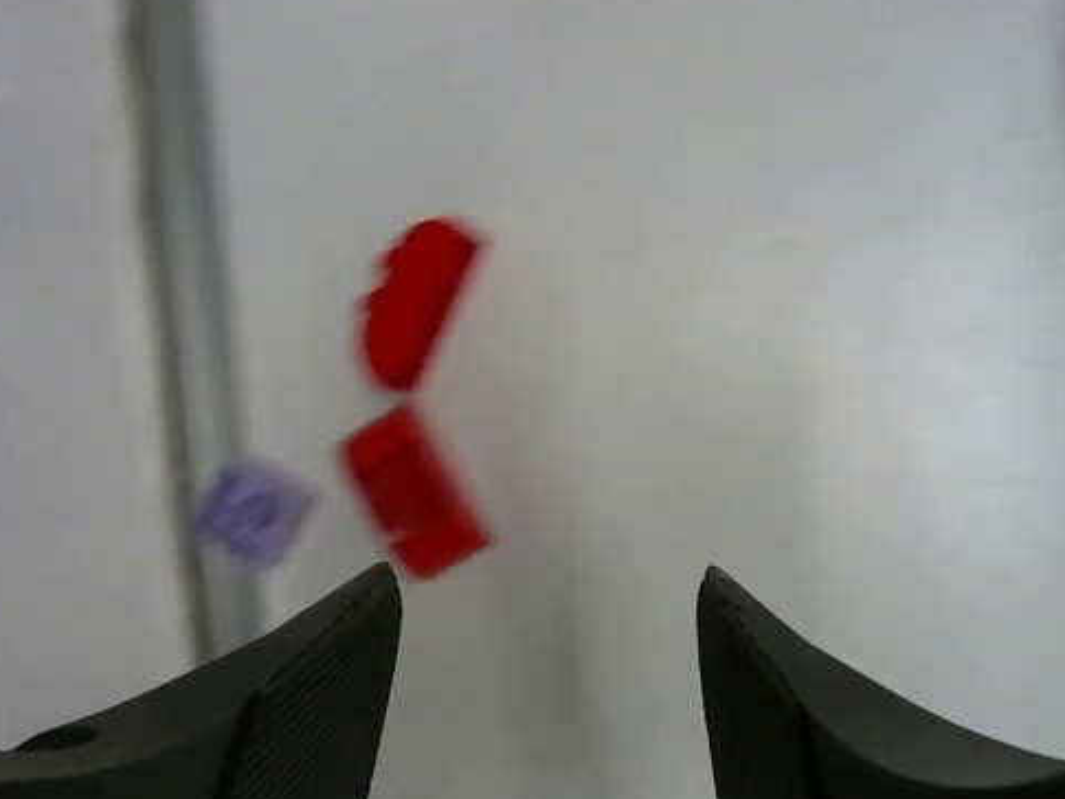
Query: The purple lego located at [253, 512] less wide than 7.1 cm?
Result: yes
